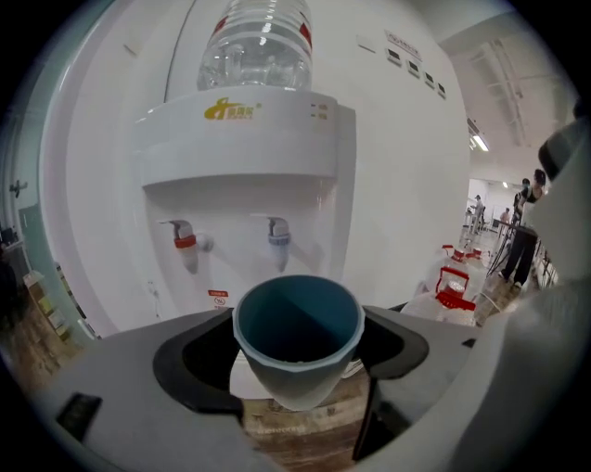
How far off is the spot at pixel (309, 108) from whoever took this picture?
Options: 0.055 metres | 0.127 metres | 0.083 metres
0.127 metres
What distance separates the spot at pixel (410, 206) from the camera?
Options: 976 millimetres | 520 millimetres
520 millimetres
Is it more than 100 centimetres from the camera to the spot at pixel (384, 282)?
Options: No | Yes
No
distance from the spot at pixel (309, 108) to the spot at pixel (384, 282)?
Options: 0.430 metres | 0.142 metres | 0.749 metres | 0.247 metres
0.749 metres
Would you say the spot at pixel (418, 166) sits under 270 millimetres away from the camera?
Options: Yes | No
No
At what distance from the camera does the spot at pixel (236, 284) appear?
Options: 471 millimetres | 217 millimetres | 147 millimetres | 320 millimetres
217 millimetres
